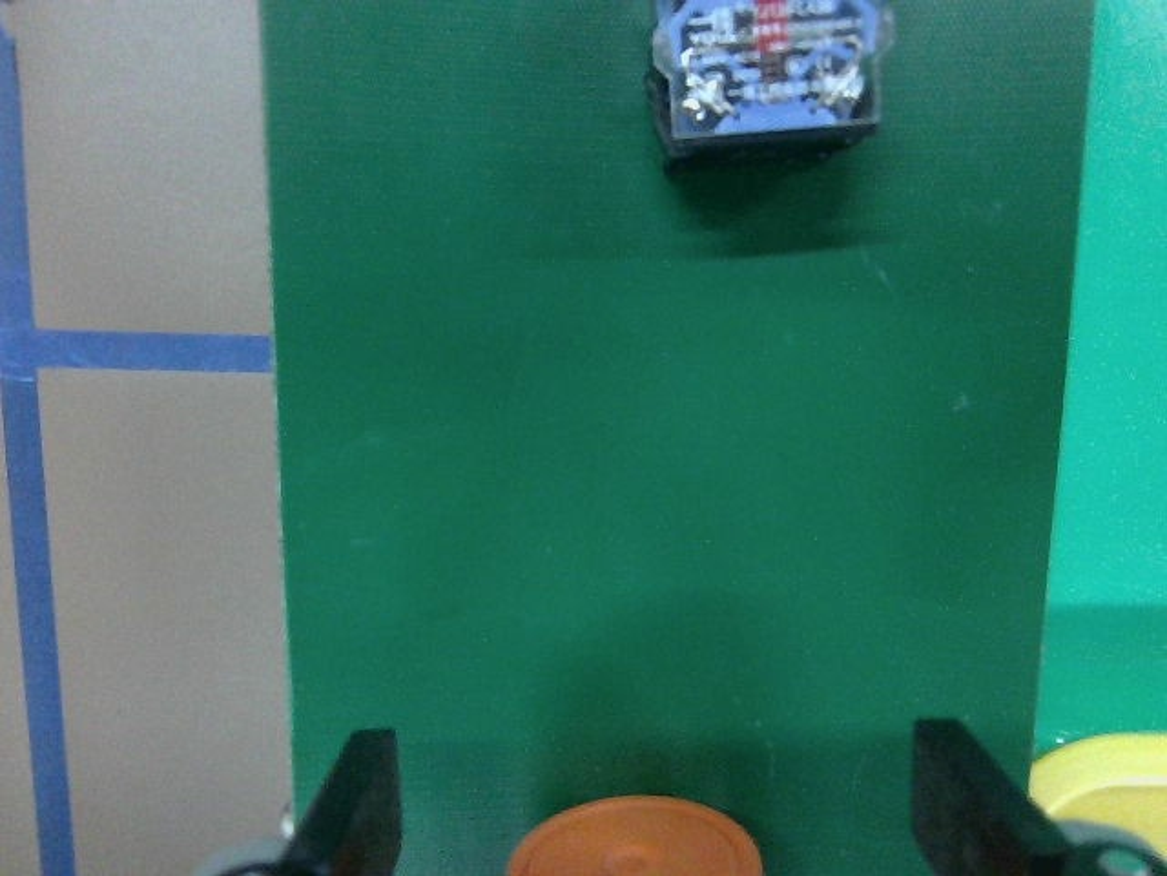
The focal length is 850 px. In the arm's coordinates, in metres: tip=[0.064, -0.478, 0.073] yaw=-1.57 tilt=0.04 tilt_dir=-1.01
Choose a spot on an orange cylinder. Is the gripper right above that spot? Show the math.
Orange cylinder: at (628, 844)
Spot straight below the gripper: (645, 725)
Error right in the picture ≈ -0.004 m
Error up in the picture ≈ -0.022 m
Picture right, in the arm's axes = (cos(yaw), sin(yaw)) = (cos(-1.57), sin(-1.57)) = (0.001, -1.000)
Picture up, in the arm's axes = (-sin(yaw), cos(yaw)) = (1.000, 0.001)
Move = error right * picture right + error up * picture up = -0.004 * (0.001, -1.000) + (-0.022) * (1.000, 0.001) = (-0.022, 0.004) m
New position = tip + move = (0.064, -0.478) + (-0.022, 0.004) = (0.042, -0.474) m
Length of the move = sqrt((-0.022)^2 + 0.004^2) = 0.022 m
Lined up (within 0.02 m)? 0.022 >= 0.02, so no
